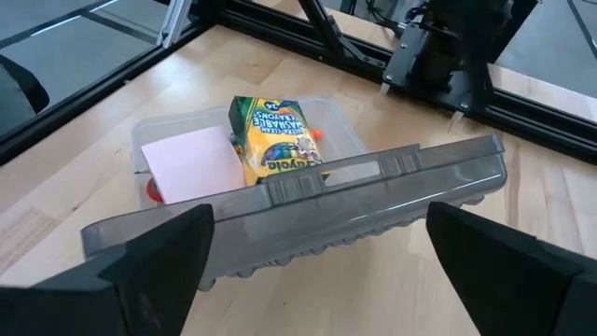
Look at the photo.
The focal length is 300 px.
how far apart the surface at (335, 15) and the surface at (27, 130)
Around 0.501 meters, point to point.

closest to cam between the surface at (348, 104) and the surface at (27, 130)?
The surface at (27, 130), it seems.

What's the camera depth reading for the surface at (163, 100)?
The depth is 0.369 meters.

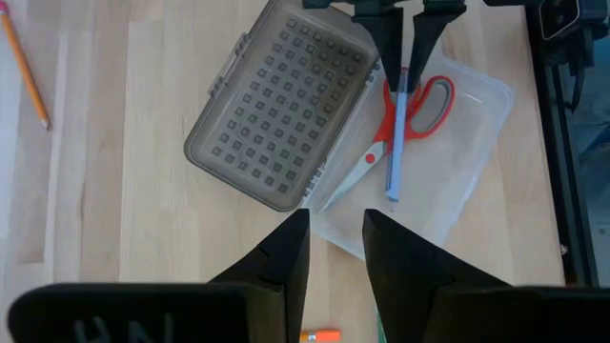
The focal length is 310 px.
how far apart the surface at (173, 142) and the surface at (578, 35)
Around 0.434 meters, point to point.

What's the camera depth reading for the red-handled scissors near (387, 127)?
The depth is 0.332 meters.

